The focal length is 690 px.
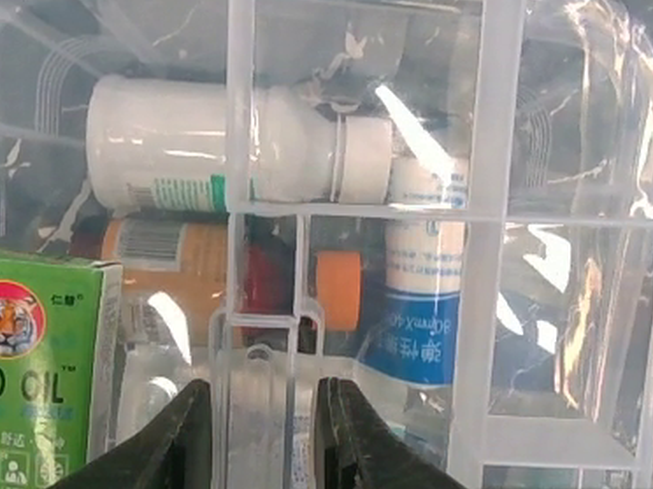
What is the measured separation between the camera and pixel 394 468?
3.54 inches

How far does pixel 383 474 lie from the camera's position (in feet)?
0.286

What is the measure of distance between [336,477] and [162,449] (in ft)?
0.082

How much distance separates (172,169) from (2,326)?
0.077 meters

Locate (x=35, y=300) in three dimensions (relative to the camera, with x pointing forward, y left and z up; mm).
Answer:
(127, 54, -10)

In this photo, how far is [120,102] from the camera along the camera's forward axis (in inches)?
7.71

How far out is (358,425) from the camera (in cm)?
10.8

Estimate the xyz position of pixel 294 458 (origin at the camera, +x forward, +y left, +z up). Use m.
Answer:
(0.146, 0.007, -0.047)

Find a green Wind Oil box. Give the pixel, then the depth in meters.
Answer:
[14, 368], 0.127 meters

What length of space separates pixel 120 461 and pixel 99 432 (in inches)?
1.87

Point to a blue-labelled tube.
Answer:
(422, 323)

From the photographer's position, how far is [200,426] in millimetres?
117

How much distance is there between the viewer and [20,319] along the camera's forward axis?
126mm

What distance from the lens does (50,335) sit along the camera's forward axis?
127 mm

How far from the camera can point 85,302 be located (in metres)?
0.128

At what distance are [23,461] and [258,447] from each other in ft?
0.154

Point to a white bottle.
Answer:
(199,144)
